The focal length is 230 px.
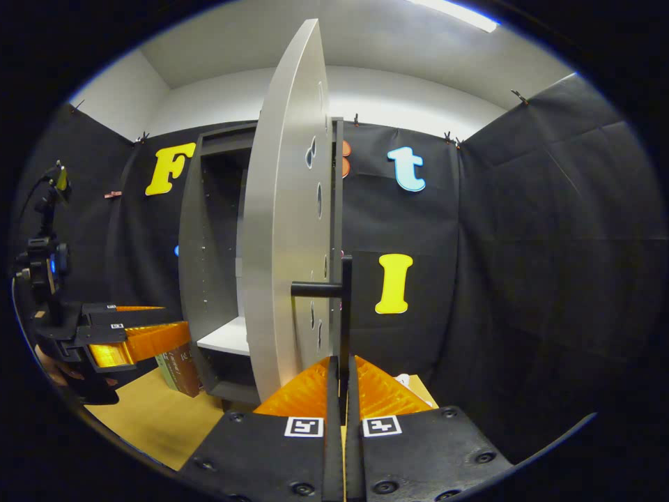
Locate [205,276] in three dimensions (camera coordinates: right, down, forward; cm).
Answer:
(-33.1, 7.2, 50.0)

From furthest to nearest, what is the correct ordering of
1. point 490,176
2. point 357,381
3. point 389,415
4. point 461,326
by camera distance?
point 461,326 → point 490,176 → point 357,381 → point 389,415

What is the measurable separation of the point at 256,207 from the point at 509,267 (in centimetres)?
88.8

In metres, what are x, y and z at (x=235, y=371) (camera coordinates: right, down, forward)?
(-0.313, 0.428, 0.554)

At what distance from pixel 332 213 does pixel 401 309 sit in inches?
27.85

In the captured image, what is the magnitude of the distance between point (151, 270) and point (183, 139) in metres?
0.705

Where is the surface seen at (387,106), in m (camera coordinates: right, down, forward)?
(0.291, -0.929, 0.983)

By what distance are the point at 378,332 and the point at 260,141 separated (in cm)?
97.0

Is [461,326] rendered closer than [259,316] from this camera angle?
No

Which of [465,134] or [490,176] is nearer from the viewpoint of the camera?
[490,176]

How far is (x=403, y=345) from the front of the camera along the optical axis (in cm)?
93.1

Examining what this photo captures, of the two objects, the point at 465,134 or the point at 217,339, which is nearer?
the point at 217,339

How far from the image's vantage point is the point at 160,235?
724 mm

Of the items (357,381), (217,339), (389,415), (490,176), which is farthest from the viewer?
(490,176)

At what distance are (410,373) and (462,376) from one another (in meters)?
0.282

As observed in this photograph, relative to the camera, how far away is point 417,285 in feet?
3.063

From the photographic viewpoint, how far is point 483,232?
2.622 ft

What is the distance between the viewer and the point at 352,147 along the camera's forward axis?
90.7 cm

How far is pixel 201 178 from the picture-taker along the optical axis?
0.455m

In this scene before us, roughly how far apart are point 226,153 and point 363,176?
60.6 cm

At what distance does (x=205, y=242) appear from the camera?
503 mm

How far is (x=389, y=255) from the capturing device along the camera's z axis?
917 millimetres

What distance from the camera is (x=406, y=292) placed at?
3.041 feet
